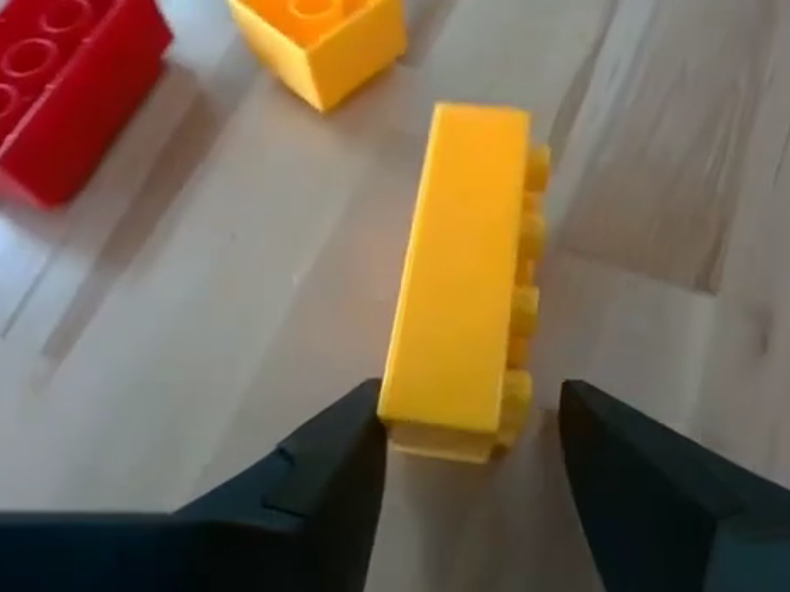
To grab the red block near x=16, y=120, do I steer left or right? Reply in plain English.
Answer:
The lateral correction needed for the red block near x=16, y=120 is to the left.
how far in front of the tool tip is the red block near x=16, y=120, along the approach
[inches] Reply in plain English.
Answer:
Along the tool axis, the red block near x=16, y=120 sits beyond the tool tip by 1.8 inches.
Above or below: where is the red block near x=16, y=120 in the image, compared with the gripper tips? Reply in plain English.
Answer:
The red block near x=16, y=120 appears above the gripper tips in the image.
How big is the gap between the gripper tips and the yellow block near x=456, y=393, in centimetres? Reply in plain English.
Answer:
Measured at the fingertips, my distance to the yellow block near x=456, y=393 is 2.5 centimetres.
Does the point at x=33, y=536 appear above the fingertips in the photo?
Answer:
No.
